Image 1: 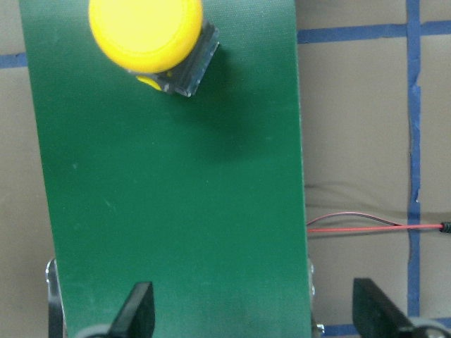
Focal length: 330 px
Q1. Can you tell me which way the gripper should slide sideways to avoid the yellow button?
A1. right

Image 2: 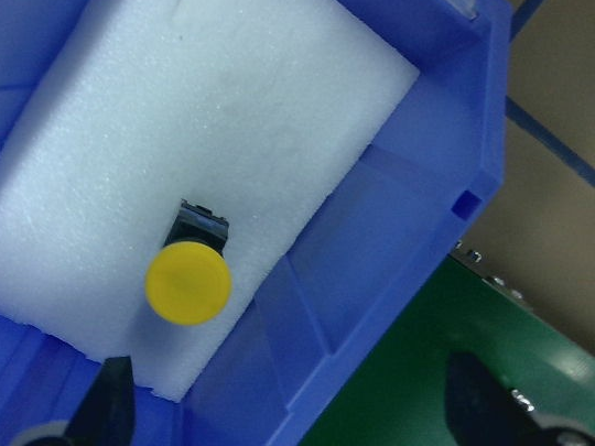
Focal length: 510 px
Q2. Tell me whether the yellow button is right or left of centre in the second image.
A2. left

